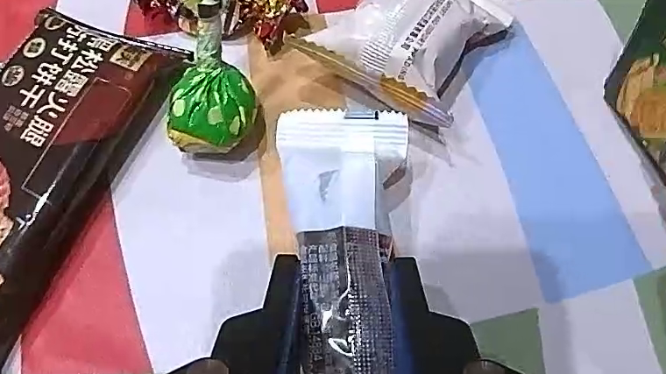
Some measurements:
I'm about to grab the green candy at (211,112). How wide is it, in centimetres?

approx. 2.3 centimeters

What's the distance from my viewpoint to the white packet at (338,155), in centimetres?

approx. 13.0 centimeters

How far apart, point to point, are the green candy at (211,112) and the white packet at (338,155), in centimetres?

approx. 3.5 centimeters

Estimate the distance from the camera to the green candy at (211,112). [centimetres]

approx. 13.5 centimeters

